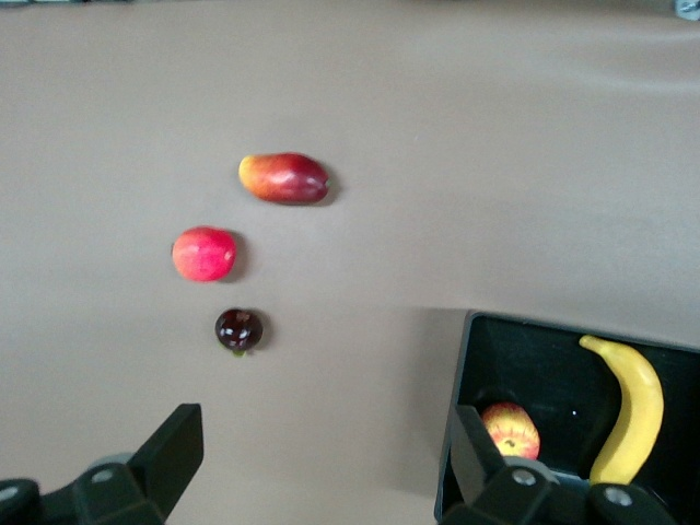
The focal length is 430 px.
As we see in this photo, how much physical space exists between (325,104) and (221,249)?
0.239m

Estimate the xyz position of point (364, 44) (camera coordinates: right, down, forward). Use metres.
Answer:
(0.015, -0.296, 0.559)

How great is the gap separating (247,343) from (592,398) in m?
0.443

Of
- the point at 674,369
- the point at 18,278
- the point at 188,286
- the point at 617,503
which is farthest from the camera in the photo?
the point at 18,278

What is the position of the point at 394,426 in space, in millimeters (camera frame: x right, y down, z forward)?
(55, 215, 572)

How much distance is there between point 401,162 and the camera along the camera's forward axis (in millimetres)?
557

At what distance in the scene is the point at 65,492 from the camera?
0.105 meters

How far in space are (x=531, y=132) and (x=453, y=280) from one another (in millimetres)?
209

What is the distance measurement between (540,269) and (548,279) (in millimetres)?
16

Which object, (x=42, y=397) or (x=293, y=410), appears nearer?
(x=293, y=410)

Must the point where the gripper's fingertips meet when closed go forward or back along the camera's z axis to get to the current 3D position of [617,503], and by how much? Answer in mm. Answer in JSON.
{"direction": "back", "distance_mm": 72}

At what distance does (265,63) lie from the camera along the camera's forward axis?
1.909 ft

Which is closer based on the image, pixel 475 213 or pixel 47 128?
pixel 475 213

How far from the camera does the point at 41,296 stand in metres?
0.656

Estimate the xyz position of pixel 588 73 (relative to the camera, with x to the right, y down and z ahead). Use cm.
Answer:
(28.9, -23.7, 51.6)

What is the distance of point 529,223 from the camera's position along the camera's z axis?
1.749ft

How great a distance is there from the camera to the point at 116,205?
628 millimetres

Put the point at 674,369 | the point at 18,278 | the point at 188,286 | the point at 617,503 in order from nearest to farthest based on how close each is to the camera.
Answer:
the point at 617,503 < the point at 674,369 < the point at 188,286 < the point at 18,278

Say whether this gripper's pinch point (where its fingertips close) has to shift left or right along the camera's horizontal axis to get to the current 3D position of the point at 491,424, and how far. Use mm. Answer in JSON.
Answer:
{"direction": "right", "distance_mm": 171}

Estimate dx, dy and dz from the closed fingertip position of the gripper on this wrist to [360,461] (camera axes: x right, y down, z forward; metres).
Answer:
(0.020, 0.205, 0.418)

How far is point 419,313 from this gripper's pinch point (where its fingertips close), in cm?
40.8

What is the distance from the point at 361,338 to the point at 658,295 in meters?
0.372

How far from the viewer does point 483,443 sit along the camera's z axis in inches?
4.80

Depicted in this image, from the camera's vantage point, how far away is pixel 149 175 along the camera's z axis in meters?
0.618

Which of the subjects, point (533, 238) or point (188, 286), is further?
point (188, 286)

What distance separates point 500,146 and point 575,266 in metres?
0.178

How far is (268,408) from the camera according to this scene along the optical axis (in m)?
0.602
